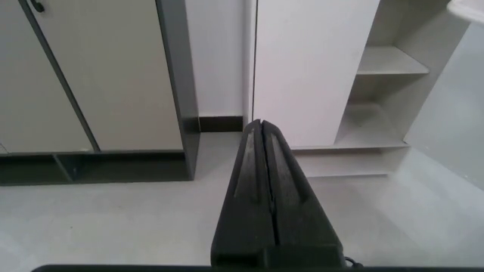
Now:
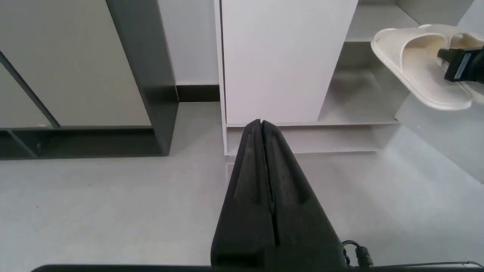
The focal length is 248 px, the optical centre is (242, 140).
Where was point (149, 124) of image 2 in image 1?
[181, 148]
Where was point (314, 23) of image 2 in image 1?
[331, 58]
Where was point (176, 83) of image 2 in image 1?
[199, 115]
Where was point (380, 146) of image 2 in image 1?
[391, 168]
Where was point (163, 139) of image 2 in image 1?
[191, 164]
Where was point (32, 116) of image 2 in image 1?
[77, 141]
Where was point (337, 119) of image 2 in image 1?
[351, 143]
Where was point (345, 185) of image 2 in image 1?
[363, 206]
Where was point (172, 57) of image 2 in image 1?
[198, 92]
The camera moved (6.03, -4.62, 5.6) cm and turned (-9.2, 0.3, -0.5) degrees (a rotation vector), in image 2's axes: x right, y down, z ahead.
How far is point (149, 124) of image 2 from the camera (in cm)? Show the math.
Same point in image 1: (181, 148)
Lens distortion: small
Without the rotation = (181, 148) rotated by (9.2, -0.3, 0.5) degrees = (179, 107)
Disparity in x = 179 - 149 = 30 px
Pixels from centre = 179 - 242 = -63 px
Depth = (focal length * move right - pixels from centre * move ahead) / disparity = (248 * 6.03 - (-63) * 5.6) / 30 = (1495.44 - (-352.8)) / 30 = 1848.24 / 30 = 61.6 cm
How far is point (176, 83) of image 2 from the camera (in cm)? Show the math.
Same point in image 1: (199, 115)
Lens distortion: small
Without the rotation = (199, 115) rotated by (9.2, -0.3, 0.5) degrees = (197, 73)
Disparity in x = 197 - 176 = 21 px
Pixels from centre = 197 - 242 = -45 px
Depth = (focal length * move right - pixels from centre * move ahead) / disparity = (248 * 6.03 - (-45) * 5.6) / 21 = (1495.44 - (-252)) / 21 = 1747.44 / 21 = 83.2 cm
